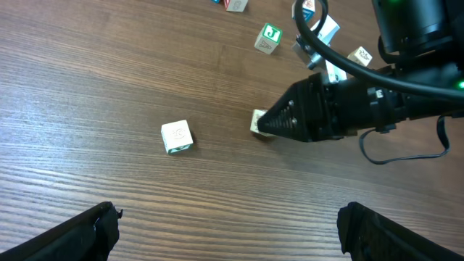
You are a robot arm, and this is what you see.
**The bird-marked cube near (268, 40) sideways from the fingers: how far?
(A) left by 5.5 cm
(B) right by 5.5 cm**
(B)

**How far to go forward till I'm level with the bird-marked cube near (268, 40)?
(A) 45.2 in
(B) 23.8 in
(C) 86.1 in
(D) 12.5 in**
(D)

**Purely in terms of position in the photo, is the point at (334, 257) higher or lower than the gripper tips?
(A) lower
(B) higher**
(A)

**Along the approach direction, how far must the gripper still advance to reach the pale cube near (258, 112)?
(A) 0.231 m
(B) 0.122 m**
(A)

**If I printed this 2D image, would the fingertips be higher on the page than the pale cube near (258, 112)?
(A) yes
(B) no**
(B)

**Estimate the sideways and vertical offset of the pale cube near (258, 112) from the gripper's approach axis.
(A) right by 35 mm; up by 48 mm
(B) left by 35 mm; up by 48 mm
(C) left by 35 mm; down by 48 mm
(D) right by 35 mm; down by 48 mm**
(D)

